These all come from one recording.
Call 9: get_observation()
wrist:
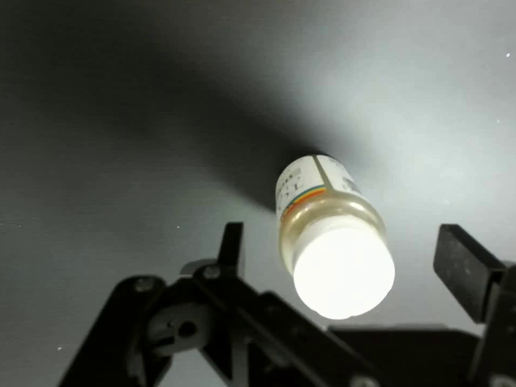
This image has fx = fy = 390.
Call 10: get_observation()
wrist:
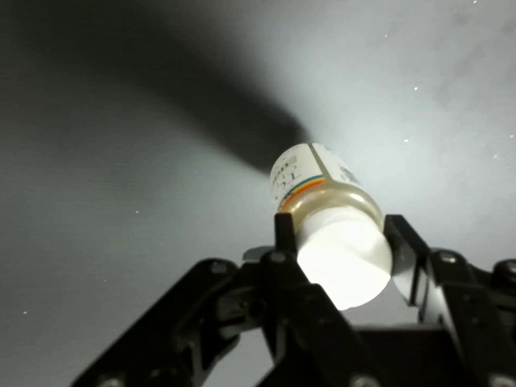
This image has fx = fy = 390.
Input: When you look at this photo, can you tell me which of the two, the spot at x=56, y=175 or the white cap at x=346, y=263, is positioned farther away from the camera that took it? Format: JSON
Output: {"answer": "spot at x=56, y=175"}
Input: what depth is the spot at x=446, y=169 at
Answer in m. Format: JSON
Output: {"answer_m": 0.313}
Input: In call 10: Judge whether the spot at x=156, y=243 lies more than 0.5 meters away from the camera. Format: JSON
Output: {"answer": false}
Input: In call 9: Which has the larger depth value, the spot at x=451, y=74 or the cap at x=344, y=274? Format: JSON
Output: {"answer": "spot at x=451, y=74"}
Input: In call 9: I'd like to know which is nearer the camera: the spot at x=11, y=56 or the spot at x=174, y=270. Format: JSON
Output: {"answer": "spot at x=11, y=56"}
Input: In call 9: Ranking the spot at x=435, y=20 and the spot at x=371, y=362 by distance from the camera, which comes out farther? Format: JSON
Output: {"answer": "spot at x=435, y=20"}
